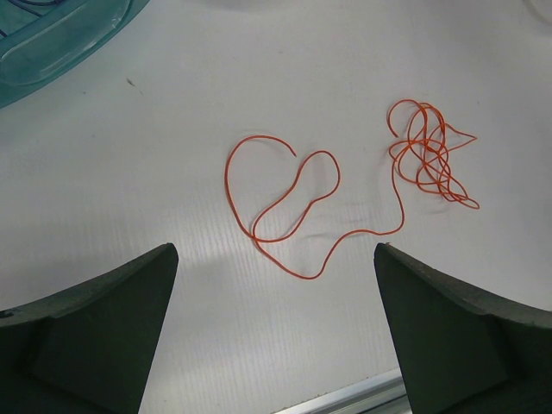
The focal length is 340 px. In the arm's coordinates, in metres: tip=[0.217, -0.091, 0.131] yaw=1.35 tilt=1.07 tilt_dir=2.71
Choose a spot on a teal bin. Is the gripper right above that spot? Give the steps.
Teal bin: pixel (48, 36)
Going straight down, the gripper lands at: (220, 256)
Error right in the picture: about -0.106 m
Error up in the picture: about 0.108 m
Picture right, in the arm's axes = (cos(yaw), sin(yaw)) = (cos(1.35), sin(1.35)) = (0.219, 0.976)
Picture up, in the arm's axes = (-sin(yaw), cos(yaw)) = (-0.976, 0.219)
Move = error right * picture right + error up * picture up = -0.106 * (0.219, 0.976) + 0.108 * (-0.976, 0.219) = (-0.129, -0.080) m
Goal = tip + move = (0.217, -0.091) + (-0.129, -0.080) = (0.088, -0.171) m
Distance to move = sqrt((-0.129)^2 + (-0.080)^2) = 0.152 m
Lined up (within 0.02 m)? 0.152 >= 0.02, so no
